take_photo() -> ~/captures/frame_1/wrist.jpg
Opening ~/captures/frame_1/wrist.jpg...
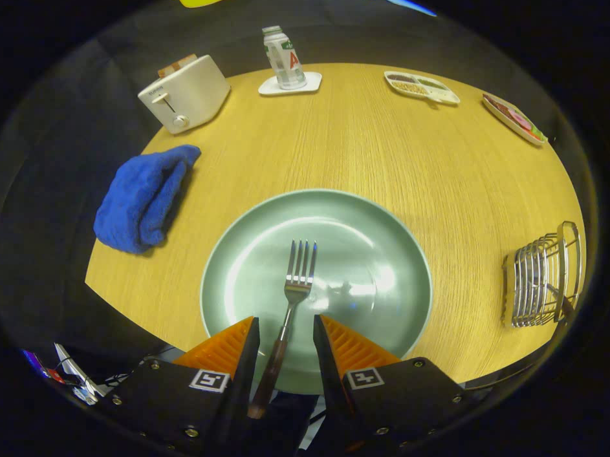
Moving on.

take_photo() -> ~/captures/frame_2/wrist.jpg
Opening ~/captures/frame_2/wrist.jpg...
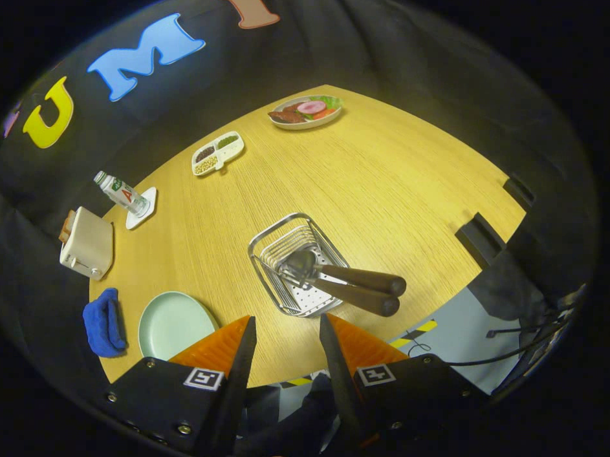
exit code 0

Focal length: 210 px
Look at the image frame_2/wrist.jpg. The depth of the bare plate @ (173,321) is 0.30m.
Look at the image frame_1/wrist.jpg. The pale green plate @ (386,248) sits 0.20m from the camera.
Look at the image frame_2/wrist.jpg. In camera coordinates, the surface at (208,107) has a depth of 0.66m.
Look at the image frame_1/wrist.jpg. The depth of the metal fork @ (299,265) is 0.21m.
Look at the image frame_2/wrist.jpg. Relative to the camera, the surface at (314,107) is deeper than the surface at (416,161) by 0.21m.
